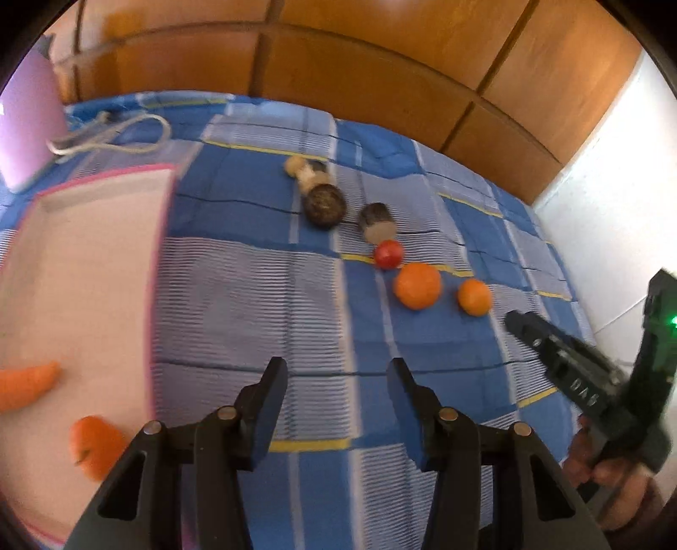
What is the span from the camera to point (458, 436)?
64 mm

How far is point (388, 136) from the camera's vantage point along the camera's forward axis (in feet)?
1.225

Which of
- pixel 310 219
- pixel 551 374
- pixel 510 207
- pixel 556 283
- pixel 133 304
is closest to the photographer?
pixel 551 374

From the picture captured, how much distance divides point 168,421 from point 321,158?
32.3cm

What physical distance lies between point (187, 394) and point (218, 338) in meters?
0.044

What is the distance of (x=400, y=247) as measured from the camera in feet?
0.762

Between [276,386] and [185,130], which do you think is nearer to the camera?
[276,386]

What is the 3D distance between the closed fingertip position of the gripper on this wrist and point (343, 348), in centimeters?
5.3

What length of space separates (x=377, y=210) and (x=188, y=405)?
22.4 cm

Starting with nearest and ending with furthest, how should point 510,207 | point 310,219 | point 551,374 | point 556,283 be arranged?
point 551,374, point 310,219, point 556,283, point 510,207

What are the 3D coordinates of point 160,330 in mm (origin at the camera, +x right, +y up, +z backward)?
(-118, -24, -146)

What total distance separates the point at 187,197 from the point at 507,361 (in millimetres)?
365

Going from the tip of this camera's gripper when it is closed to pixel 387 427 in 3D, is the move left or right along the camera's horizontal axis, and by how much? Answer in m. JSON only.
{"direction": "right", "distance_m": 0.035}

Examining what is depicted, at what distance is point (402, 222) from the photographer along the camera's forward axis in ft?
0.944

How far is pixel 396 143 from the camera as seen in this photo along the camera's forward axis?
37.2cm

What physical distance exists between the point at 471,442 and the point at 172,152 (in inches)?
14.27

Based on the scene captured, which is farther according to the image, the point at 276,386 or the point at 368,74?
the point at 368,74

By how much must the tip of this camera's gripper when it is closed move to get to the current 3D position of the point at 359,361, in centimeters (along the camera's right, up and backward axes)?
(1.7, -1.3, -5.0)

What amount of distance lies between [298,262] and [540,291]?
1.291 feet

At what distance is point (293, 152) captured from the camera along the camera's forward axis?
295 mm

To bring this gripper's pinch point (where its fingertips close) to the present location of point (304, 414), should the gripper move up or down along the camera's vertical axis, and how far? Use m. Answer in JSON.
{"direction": "down", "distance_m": 0.040}

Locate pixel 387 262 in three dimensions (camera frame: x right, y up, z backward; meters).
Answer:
(0.046, 0.028, -0.230)

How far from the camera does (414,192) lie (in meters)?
0.311

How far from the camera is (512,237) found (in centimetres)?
38.6

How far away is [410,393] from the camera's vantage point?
0.090 m

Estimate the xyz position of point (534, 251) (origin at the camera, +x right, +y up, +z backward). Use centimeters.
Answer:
(39.1, 8.5, -40.0)

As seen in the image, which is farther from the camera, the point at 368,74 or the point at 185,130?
the point at 368,74
